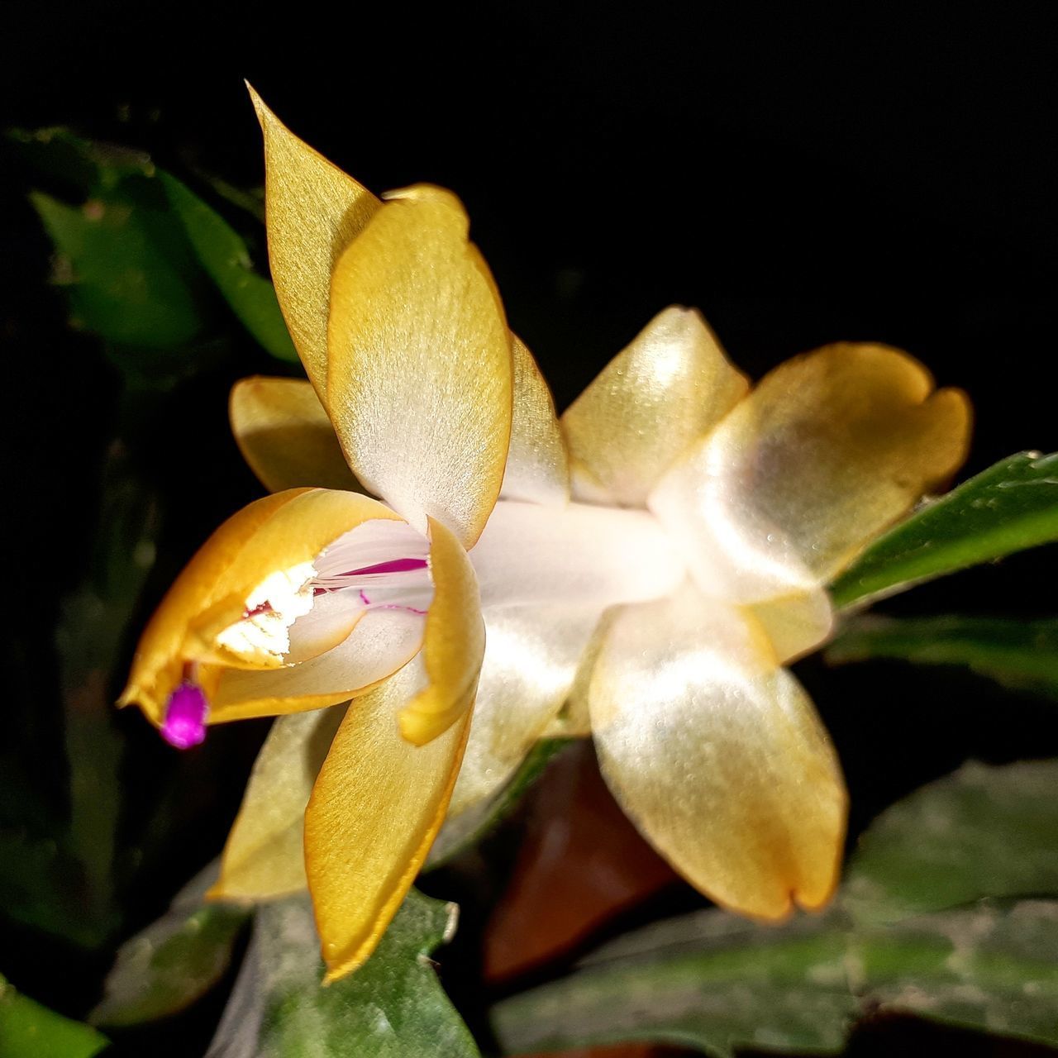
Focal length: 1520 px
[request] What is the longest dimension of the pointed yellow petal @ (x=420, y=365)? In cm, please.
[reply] 2.3 cm
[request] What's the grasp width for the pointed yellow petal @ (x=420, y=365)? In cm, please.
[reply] 1.2 cm
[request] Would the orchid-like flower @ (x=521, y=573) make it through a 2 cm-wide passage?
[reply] no
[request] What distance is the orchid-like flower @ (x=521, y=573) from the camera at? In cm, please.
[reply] 11.1 cm
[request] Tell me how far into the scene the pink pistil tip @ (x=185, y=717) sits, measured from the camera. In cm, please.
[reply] 10.1 cm
